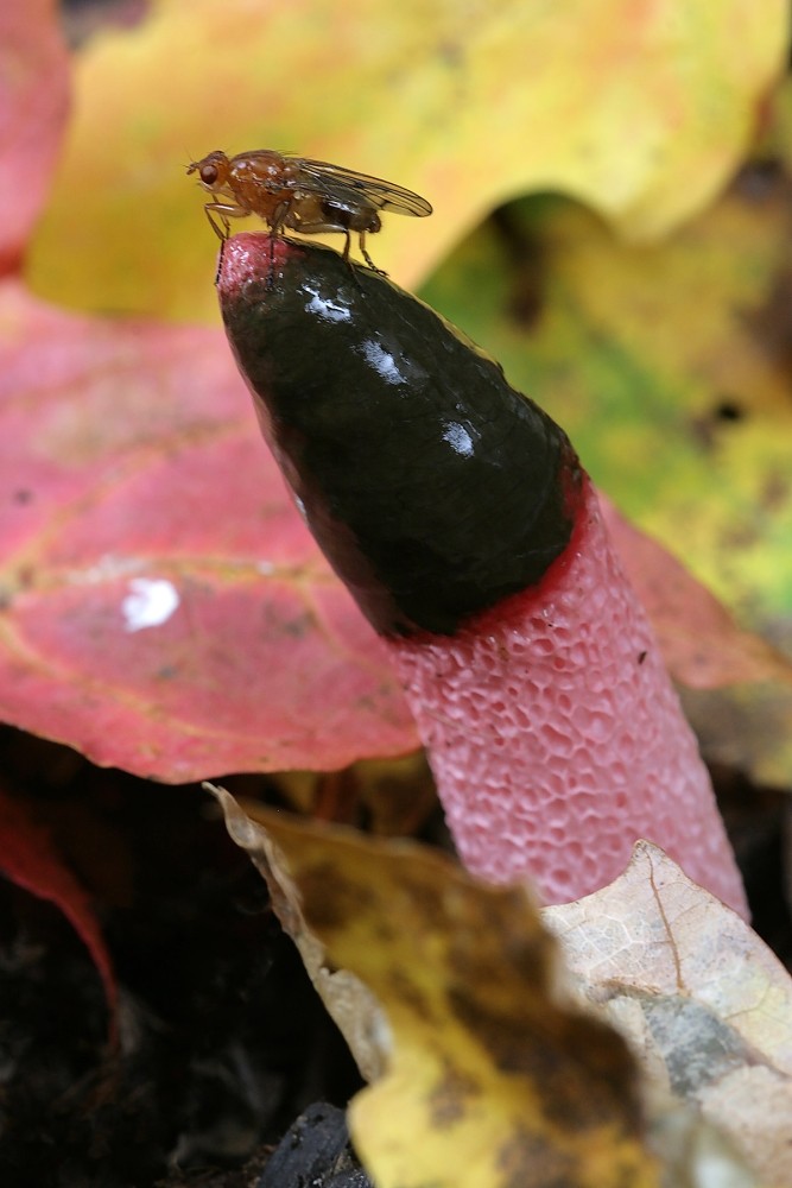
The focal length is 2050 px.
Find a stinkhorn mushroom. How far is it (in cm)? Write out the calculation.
Location: (475, 576)
Endpoints: (276, 239), (736, 909)
Size in pixels = sqrt((736 - 276)**2 + (909 - 239)**2) = 813 px
True size ~ 3.3 cm
Distance = focal length * true size / size in pixels = 2050 * 3.3 / 813 = 8.3 cm
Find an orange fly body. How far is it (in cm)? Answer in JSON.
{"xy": [299, 196], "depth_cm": 7.7}
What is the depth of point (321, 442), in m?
0.076
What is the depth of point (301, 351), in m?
0.074
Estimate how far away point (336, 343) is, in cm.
7.4
